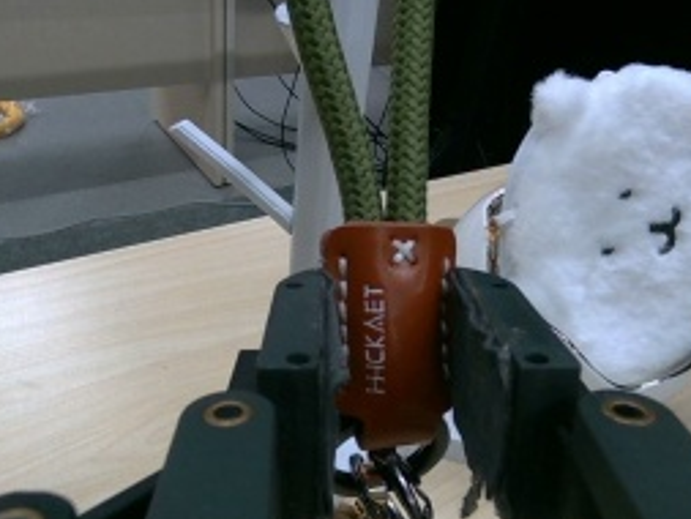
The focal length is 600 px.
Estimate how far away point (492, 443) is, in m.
0.082
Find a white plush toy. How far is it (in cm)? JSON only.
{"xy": [640, 173], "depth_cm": 26.5}
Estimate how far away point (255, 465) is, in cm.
6.2
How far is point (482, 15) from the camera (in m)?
1.218
